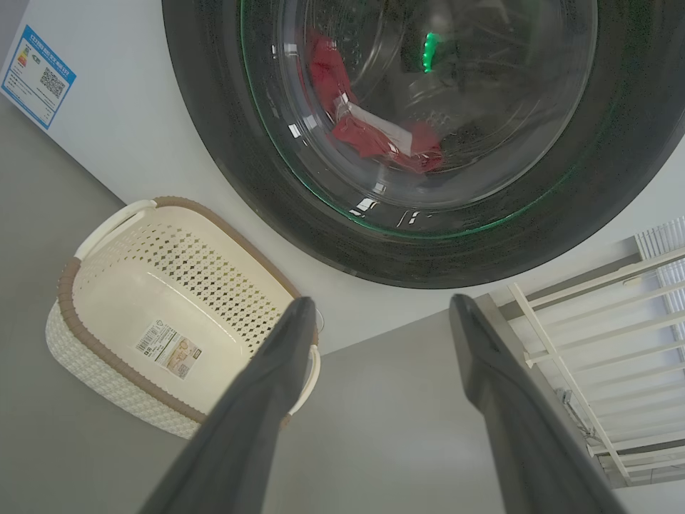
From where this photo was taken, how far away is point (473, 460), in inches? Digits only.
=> 39.4
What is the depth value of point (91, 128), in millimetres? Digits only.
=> 462
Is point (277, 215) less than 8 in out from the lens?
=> No
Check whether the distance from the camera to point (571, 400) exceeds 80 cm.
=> Yes
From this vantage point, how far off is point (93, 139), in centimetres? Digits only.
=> 47.3
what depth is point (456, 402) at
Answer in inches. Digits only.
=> 41.8
